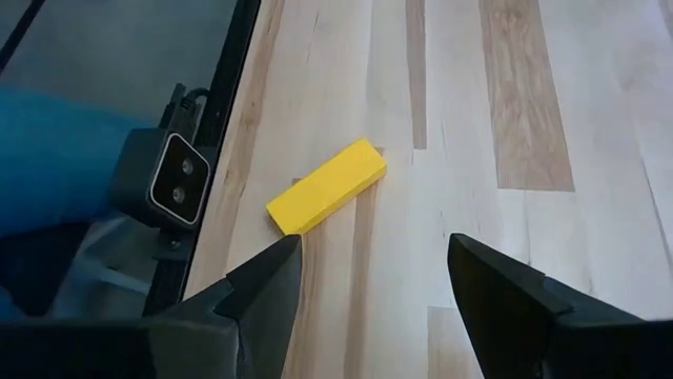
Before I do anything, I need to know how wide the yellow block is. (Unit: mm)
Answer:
28 millimetres.
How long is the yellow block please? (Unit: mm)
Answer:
76 millimetres.
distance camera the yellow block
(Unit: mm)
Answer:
205 millimetres.
